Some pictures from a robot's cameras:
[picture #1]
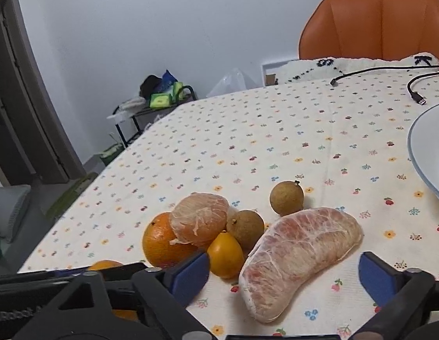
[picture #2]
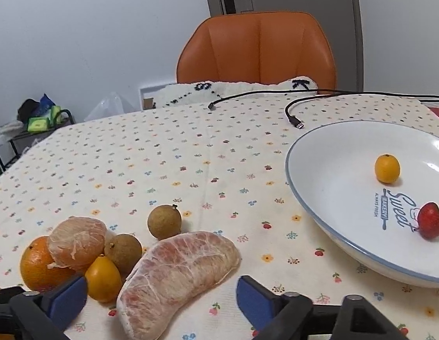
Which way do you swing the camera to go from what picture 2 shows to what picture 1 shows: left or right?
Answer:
left
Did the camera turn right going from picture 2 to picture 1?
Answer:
no
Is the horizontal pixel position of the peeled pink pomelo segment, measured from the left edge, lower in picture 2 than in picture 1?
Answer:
yes
